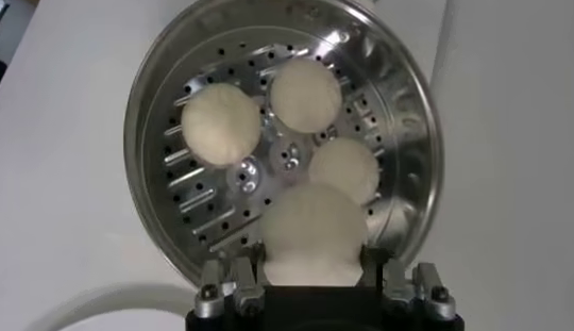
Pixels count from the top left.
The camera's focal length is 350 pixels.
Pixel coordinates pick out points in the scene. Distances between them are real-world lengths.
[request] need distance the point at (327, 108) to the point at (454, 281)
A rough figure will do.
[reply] 43 cm.
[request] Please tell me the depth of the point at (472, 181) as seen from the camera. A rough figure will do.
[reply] 63 cm.
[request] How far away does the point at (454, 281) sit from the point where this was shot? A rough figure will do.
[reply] 59 cm.
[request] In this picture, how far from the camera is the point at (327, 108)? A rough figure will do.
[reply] 36 cm.
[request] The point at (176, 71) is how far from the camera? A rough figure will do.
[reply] 35 cm.
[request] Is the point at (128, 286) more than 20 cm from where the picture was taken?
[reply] Yes.
